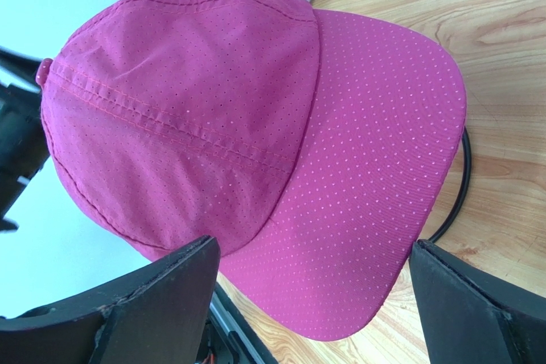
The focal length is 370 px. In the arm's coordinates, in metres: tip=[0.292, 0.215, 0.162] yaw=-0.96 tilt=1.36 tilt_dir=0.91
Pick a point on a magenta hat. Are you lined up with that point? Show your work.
Magenta hat: at (234, 145)
Going straight down, the gripper lands at: (503, 273)
Gap right in the image ~ -0.025 m
Gap up in the image ~ 0.048 m
Image right, in the arm's axes = (cos(yaw), sin(yaw)) = (cos(-0.96), sin(-0.96)) = (0.574, -0.819)
Image up, in the arm's axes = (-sin(yaw), cos(yaw)) = (0.819, 0.574)
Move = gap right * image right + gap up * image up = -0.025 * (0.574, -0.819) + 0.048 * (0.819, 0.574) = (0.025, 0.048) m
New position = tip + move = (0.292, 0.215) + (0.025, 0.048) = (0.317, 0.263) m
Distance to move = sqrt(0.025**2 + 0.048**2) = 0.054 m
Lined up (within 0.02 m)? 0.054 >= 0.02, so no
